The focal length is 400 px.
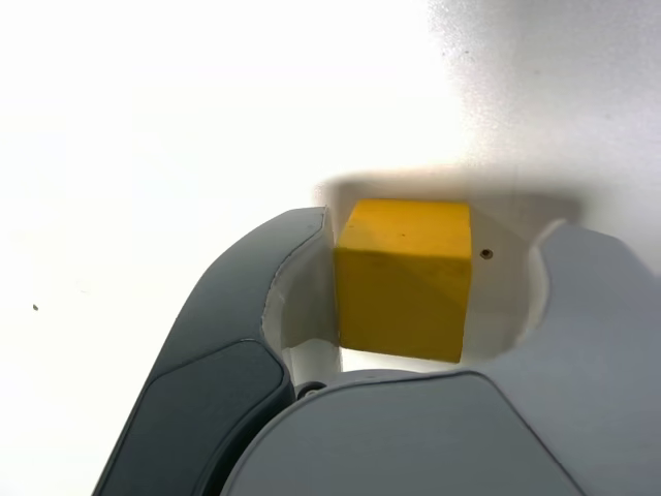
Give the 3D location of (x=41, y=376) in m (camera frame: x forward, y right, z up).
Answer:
(0.287, -0.205, -0.092)

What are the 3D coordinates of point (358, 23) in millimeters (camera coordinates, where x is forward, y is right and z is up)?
(125, 10, 70)

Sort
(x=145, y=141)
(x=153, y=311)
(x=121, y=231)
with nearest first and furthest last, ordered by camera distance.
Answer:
(x=145, y=141) < (x=121, y=231) < (x=153, y=311)

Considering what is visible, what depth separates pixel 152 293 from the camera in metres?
0.21

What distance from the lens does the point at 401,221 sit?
0.431 ft

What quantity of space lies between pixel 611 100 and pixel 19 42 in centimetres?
21.5

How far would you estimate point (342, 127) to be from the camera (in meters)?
0.14

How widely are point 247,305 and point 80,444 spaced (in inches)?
13.26

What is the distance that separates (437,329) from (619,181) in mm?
75

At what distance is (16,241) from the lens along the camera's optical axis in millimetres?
222

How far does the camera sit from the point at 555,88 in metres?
0.12

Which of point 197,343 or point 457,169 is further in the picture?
point 457,169

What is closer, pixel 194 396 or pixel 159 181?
pixel 194 396

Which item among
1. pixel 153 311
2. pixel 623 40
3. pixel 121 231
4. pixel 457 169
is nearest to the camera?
pixel 623 40

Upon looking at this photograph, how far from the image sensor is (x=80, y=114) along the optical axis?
0.17m

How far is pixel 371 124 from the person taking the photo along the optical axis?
139mm

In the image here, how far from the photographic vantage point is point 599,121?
120 mm

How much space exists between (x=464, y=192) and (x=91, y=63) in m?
0.15

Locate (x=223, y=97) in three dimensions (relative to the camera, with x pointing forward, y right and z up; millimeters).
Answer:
(149, -38, 56)

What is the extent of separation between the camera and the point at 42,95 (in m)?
0.17

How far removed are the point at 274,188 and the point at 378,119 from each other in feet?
0.16

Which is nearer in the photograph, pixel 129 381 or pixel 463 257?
pixel 463 257
